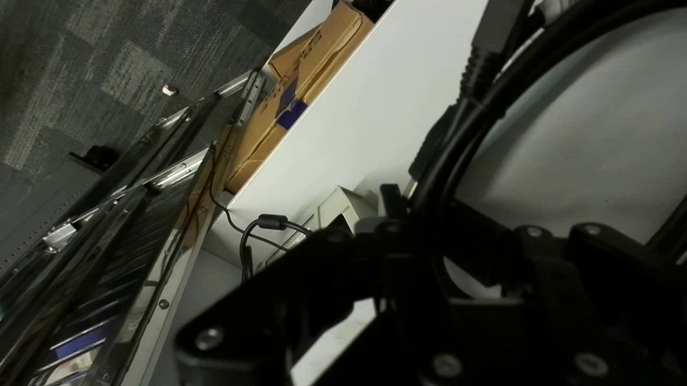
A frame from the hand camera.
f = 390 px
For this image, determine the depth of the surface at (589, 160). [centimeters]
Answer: 15.5 cm.
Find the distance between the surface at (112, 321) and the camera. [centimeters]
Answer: 37.1 cm.
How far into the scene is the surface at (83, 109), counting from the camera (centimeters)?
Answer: 149.0 cm.
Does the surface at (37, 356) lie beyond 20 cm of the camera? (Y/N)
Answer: Y.
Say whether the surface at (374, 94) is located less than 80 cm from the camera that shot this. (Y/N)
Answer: Y.
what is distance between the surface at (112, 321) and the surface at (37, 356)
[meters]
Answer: 0.106 m.
